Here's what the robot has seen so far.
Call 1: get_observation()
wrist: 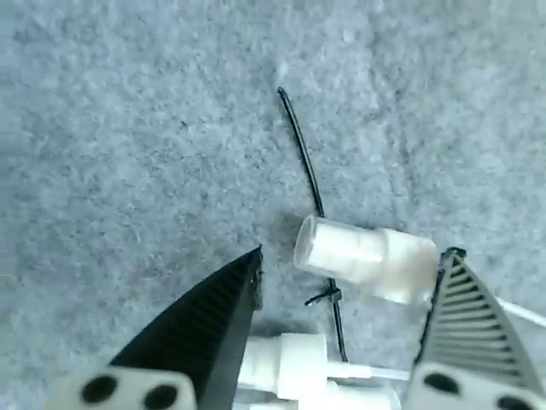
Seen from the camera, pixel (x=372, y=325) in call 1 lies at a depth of 15 cm.
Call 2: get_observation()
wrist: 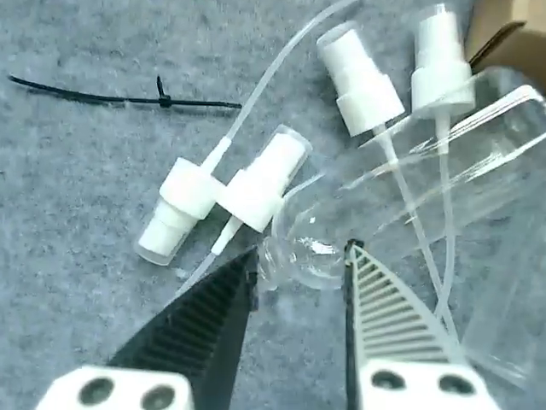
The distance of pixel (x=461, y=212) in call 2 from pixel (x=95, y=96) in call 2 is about 16 cm.
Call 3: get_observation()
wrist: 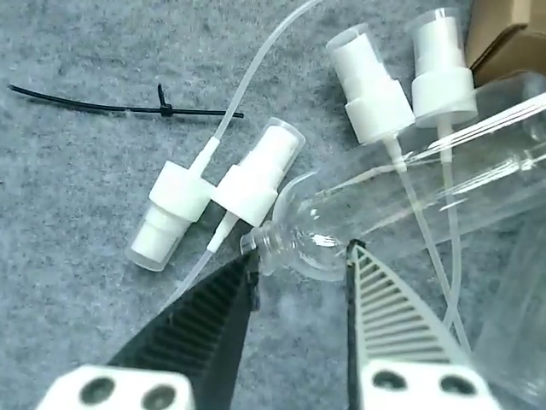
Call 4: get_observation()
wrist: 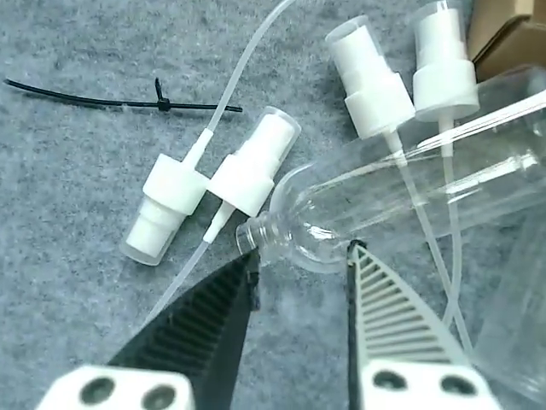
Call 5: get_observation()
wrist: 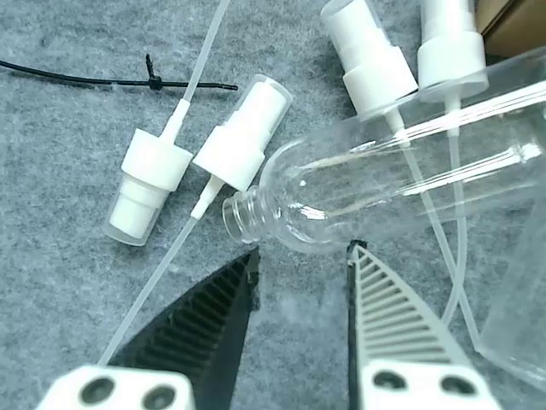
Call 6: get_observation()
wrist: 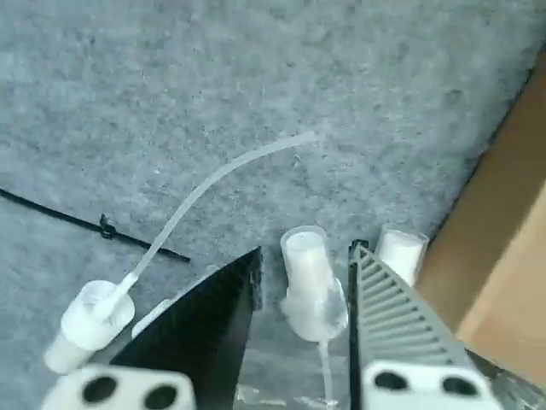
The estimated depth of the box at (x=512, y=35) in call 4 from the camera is 12 cm.
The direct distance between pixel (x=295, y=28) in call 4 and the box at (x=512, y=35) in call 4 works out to 8 cm.
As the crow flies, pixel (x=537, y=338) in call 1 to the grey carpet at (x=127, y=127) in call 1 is 17 cm.
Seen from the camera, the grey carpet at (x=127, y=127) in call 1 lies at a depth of 12 cm.
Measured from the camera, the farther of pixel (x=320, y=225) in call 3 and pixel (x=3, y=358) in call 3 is pixel (x=3, y=358) in call 3.
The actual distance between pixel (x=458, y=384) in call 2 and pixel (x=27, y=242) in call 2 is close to 18 cm.
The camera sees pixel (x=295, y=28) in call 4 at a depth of 17 cm.
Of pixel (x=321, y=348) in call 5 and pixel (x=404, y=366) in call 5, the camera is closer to pixel (x=404, y=366) in call 5.
